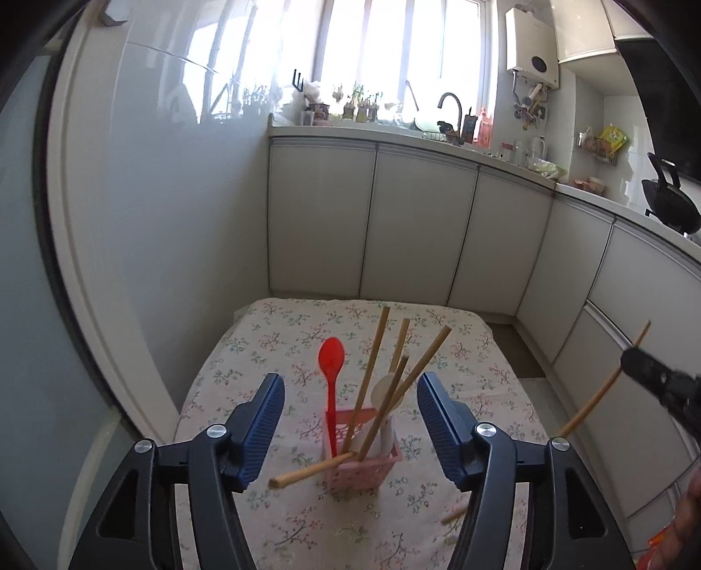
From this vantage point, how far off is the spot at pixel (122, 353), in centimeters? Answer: 20.5 cm
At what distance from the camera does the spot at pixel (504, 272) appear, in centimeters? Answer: 109.0 cm
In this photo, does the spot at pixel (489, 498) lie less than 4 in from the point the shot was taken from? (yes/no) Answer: yes
